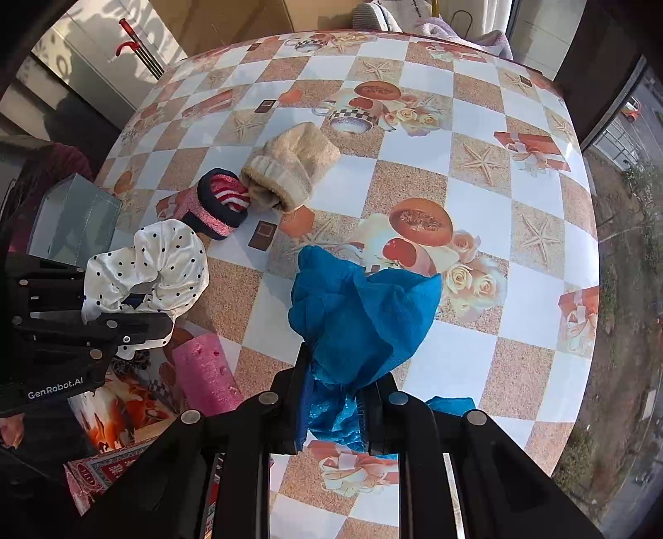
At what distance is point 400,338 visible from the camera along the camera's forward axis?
84 mm

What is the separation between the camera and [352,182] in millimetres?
207

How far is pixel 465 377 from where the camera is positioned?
0.540 feet

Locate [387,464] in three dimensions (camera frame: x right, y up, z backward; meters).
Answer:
(0.042, -0.143, -0.160)

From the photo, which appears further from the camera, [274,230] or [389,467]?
[274,230]

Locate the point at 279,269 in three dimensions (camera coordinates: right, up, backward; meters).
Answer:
(-0.044, 0.011, -0.202)

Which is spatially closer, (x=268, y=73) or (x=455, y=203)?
(x=455, y=203)

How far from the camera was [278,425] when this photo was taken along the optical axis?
0.226 ft

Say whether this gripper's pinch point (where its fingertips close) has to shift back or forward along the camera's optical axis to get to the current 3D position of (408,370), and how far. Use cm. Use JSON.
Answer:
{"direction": "forward", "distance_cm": 4.4}

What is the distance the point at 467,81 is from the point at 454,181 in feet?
0.565

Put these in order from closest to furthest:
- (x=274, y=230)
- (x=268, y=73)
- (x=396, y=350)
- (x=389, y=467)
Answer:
(x=396, y=350)
(x=389, y=467)
(x=274, y=230)
(x=268, y=73)

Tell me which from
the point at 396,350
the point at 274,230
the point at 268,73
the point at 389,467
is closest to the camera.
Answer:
the point at 396,350

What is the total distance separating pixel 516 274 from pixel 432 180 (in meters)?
0.107

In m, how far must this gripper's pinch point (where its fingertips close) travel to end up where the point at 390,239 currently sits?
0.104

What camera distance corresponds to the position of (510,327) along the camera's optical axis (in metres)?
0.165

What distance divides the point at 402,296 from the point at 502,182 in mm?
191

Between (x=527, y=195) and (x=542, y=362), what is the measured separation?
0.495 ft

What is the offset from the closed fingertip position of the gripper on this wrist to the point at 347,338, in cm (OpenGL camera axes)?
(0.4, 1.7, 4.0)

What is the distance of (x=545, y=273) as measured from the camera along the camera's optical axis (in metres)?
0.165

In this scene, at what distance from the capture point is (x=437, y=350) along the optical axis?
17.2 centimetres

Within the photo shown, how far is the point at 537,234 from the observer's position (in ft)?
0.565

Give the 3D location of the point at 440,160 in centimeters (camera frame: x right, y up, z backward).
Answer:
(9.6, 11.1, -19.9)

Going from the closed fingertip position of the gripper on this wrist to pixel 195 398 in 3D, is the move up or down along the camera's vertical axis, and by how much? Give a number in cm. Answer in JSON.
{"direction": "down", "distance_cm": 5.9}

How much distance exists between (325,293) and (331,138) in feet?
0.610

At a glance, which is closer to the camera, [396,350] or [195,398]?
[396,350]

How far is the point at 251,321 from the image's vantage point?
0.198 metres

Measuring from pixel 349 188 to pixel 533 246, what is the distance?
17.1 centimetres
